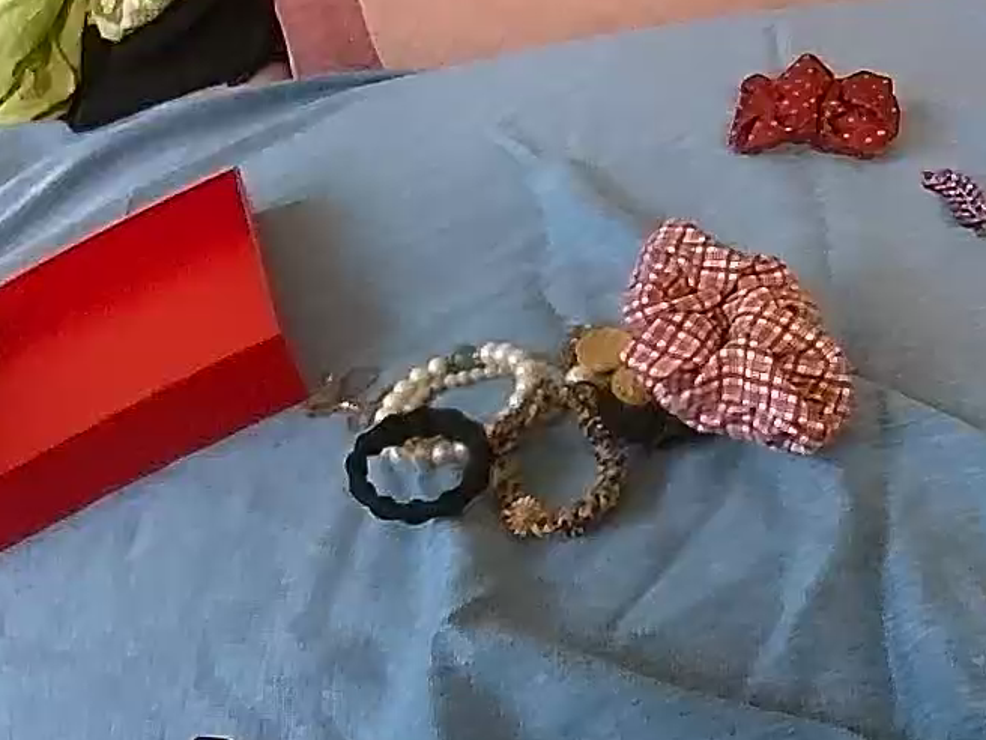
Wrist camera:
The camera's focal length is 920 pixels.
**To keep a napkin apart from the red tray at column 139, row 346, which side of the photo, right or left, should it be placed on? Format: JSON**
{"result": "right"}

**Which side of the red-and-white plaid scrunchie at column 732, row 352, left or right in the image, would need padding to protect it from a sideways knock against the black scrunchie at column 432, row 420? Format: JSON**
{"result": "left"}

